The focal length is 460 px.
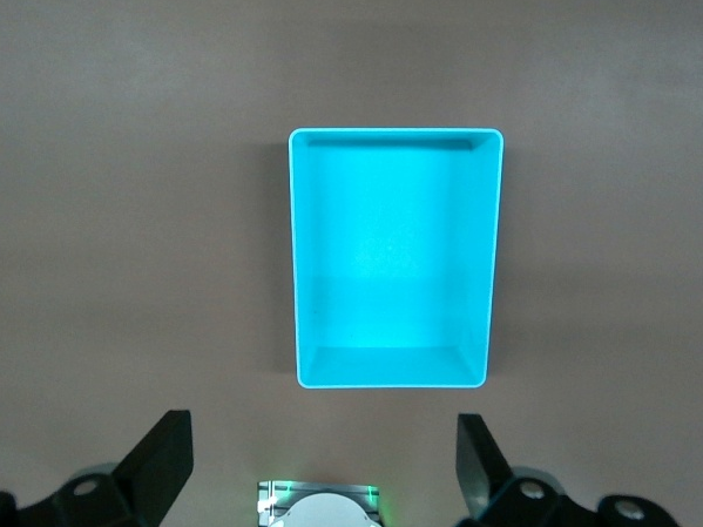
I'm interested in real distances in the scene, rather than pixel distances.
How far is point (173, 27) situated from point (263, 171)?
8.17 inches

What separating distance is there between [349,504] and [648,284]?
56.2 centimetres

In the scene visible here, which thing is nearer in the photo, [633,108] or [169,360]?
[633,108]

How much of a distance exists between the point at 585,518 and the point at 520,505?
16 mm

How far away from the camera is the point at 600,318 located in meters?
0.654

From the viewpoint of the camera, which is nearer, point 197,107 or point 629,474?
point 197,107

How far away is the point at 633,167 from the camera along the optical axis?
0.603 metres

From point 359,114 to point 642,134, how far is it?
1.239 feet

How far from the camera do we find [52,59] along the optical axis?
0.574m

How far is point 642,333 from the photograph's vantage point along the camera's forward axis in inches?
25.96

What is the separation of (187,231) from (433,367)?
384 millimetres

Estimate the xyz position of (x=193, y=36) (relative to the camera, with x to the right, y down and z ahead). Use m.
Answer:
(-0.199, -0.285, 0.567)

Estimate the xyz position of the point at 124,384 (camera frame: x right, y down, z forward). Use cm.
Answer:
(-33.9, 18.1, 68.3)

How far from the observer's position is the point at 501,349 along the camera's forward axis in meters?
0.666

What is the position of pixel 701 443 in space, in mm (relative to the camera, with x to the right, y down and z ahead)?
(550, 283, 703)

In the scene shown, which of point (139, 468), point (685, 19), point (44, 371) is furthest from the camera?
point (44, 371)

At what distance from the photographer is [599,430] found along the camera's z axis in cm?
69.8

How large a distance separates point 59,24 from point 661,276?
87.2 centimetres

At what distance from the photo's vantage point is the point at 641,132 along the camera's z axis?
23.28 inches

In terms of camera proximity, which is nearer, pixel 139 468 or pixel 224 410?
pixel 139 468

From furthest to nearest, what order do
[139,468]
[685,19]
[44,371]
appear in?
[44,371], [685,19], [139,468]

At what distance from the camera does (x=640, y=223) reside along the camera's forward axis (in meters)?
0.620

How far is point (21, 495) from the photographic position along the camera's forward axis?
28.70 inches
